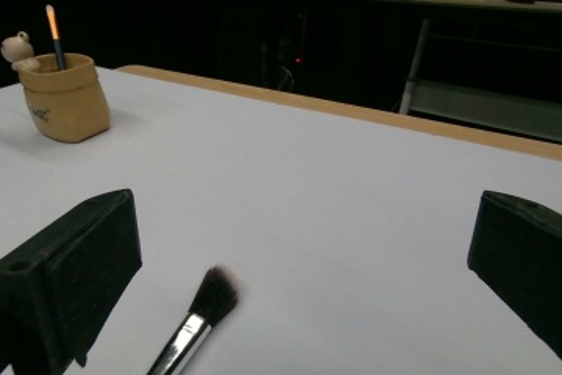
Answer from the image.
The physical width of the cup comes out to seventy-seven millimetres.
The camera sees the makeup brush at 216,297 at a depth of one hundred eighty-seven millimetres.
